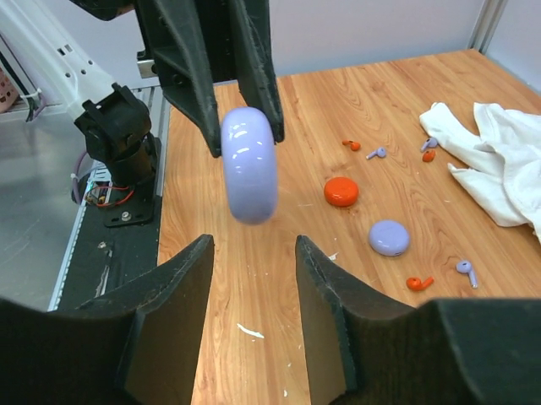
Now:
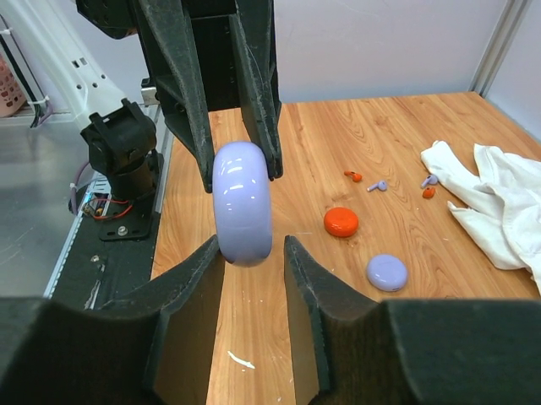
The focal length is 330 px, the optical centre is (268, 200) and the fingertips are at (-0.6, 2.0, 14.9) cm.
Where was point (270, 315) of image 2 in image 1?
[276, 286]
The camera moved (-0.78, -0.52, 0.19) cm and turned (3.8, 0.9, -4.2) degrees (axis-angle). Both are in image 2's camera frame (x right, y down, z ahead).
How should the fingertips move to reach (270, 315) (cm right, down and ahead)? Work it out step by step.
Same point in image 1: (276, 286)
Lens distortion: small
Without the rotation = (276, 286) rotated by (-3.8, -0.9, 4.2) degrees = (264, 310)
Shift in x = 264 - 270 = -6 px, too small to triangulate
Depth ≈ 38.5 cm
Right of the camera = (x - centre x) · depth / focal length = (270 - 268) · 38.5 / 330 = 0.2 cm
Down from the camera = (y - centre y) · depth / focal length = (315 - 200) · 38.5 / 330 = 13.4 cm
Offset = (right, down, depth) - fingertips = (0.2, 13.4, 38.5) - (-0.6, 2.0, 14.9) = (0.8, 11.4, 23.6) cm
If I closed now, would that point be between the fingertips? no
